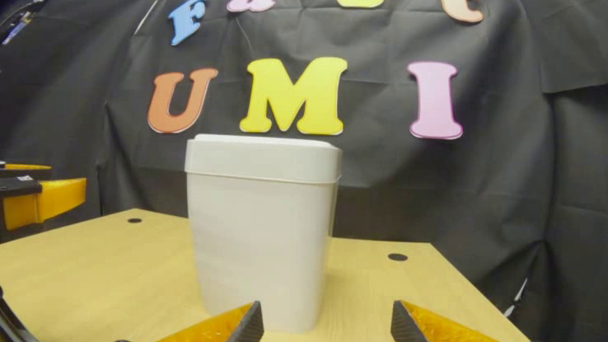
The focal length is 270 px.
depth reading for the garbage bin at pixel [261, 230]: 30 centimetres
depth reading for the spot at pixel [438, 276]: 51 centimetres
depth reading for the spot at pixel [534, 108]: 60 centimetres
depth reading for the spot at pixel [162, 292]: 38 centimetres
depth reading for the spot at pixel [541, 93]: 58 centimetres
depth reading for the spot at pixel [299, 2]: 86 centimetres
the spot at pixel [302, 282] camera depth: 31 centimetres
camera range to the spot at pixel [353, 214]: 81 centimetres
